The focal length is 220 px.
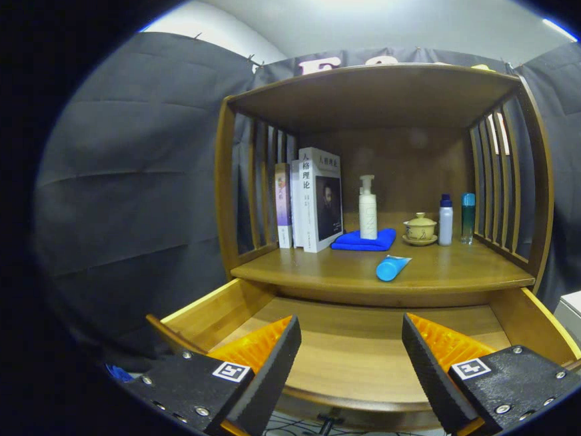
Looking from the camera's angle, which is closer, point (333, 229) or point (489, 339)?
point (489, 339)

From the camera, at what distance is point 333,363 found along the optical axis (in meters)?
0.240

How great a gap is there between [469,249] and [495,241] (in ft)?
0.232

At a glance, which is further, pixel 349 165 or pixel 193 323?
pixel 349 165

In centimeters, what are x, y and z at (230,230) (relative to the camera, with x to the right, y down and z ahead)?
(-11.4, 2.5, 40.3)

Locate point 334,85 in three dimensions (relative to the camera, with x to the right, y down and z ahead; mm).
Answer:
(57, -270, 313)

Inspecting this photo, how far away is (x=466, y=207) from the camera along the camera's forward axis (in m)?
0.402

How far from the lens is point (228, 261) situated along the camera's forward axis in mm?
394

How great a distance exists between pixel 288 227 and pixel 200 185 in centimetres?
64.2

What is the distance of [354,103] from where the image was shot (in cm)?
38.9

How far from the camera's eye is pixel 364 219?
1.686 ft

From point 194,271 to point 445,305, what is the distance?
37.34 inches

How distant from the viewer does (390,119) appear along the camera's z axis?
0.470m

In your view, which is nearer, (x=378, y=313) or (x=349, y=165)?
(x=378, y=313)

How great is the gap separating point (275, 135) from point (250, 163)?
148 mm

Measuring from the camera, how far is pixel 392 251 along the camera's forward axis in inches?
16.90

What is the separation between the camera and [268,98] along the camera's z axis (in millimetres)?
368

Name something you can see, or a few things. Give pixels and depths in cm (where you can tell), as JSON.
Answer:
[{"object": "small lidded cup", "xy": [420, 229], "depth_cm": 43.0}, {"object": "teal bottle", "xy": [468, 217], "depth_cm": 40.3}, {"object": "top shelf", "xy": [376, 88], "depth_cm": 30.8}, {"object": "blue tube", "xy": [392, 267], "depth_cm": 27.5}, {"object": "countertop", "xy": [462, 271], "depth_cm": 25.5}, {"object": "wooden drawer", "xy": [536, 325]}]
